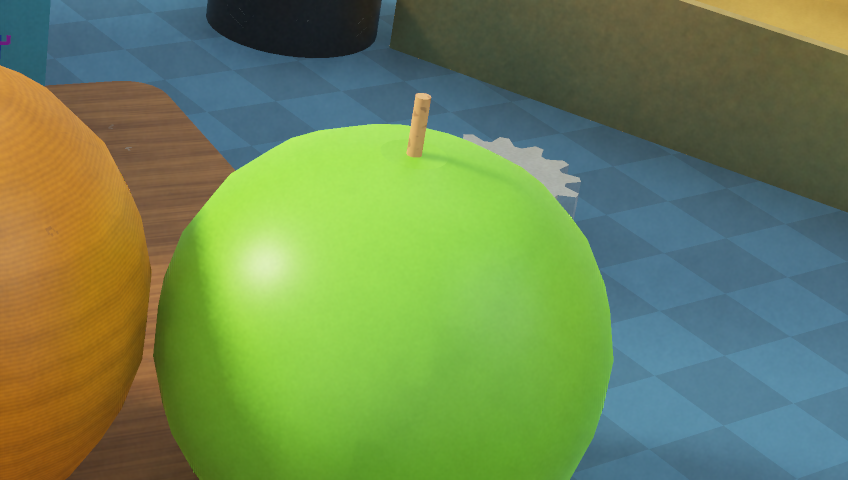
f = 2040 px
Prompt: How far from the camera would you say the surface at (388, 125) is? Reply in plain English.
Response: Somewhere near 34 centimeters.

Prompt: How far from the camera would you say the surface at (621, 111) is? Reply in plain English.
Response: Somewhere near 53 centimeters.

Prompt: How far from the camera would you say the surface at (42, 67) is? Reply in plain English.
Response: Somewhere near 42 centimeters.

